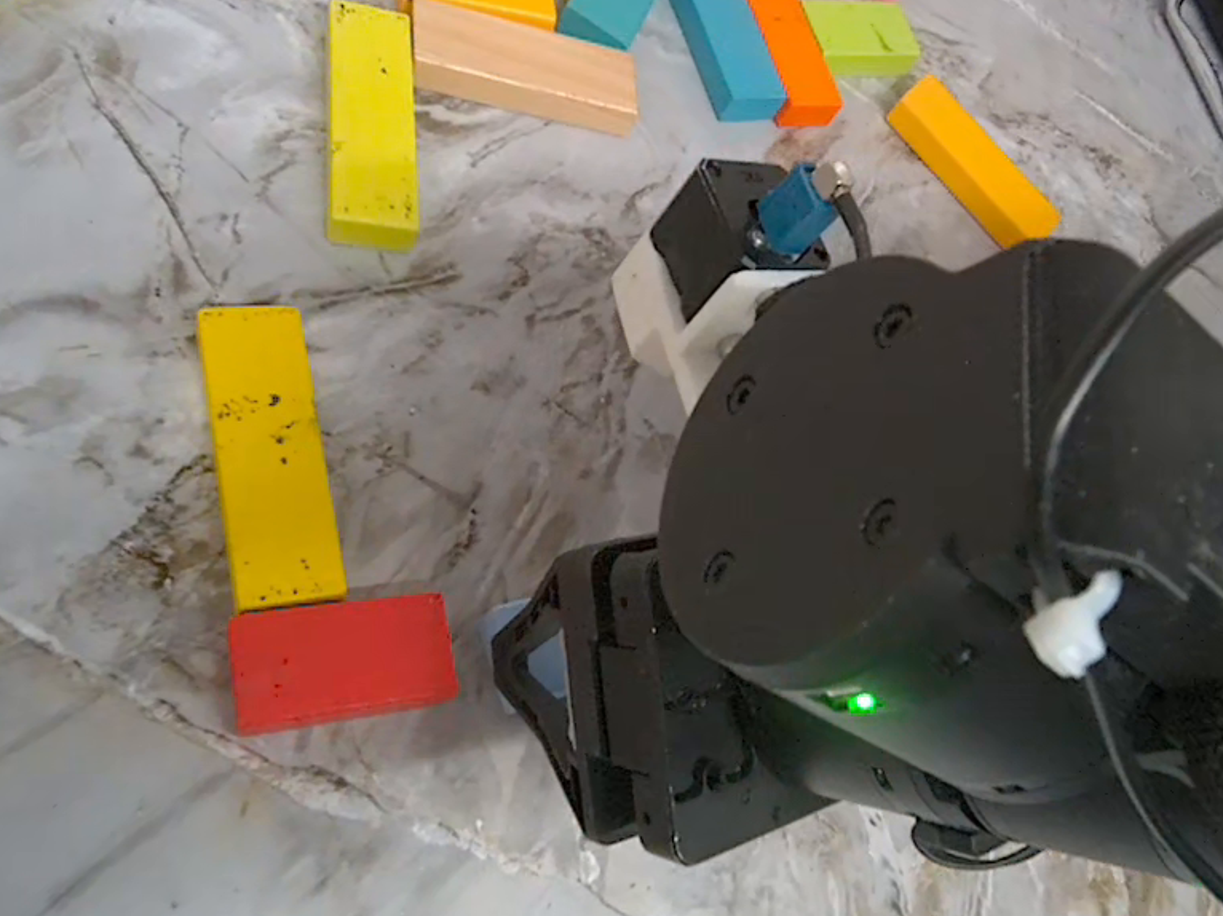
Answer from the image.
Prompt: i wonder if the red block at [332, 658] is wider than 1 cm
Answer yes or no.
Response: Yes

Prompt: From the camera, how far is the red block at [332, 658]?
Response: About 29.9 cm

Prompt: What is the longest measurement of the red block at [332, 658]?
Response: About 5.9 cm

